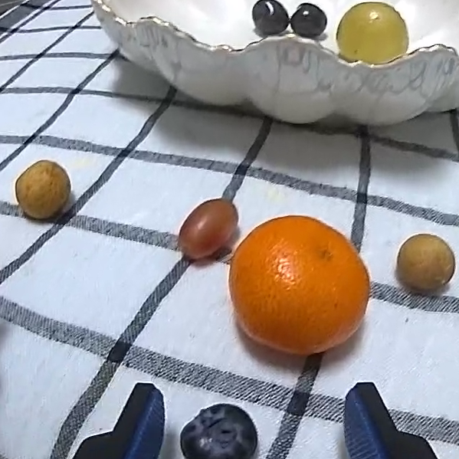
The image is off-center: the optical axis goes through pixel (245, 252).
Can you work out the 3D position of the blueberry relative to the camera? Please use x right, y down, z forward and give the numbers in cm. (-1.0, 4.9, 12.6)
